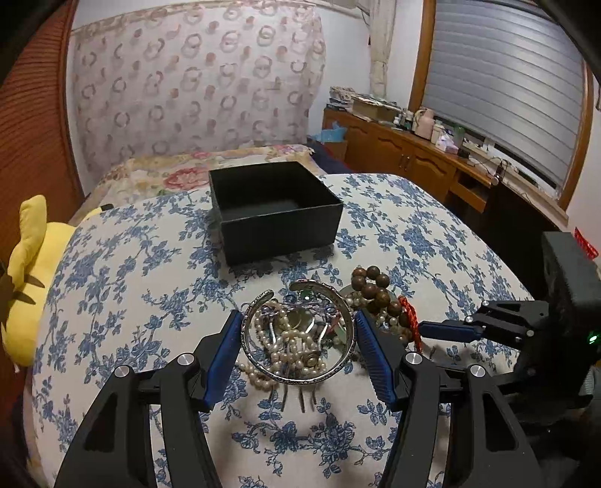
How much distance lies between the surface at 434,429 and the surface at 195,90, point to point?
Looks like 2.186 m.
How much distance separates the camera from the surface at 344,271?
I'd estimate 0.246 m.
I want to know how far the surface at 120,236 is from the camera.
Looks like 0.245 m.
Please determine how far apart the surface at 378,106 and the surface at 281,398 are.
My estimate is 1.917 m.
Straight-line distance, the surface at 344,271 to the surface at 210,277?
The distance is about 0.140 m.
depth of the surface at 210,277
Depth: 0.219 m.
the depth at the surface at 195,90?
The depth is 1.418 m.
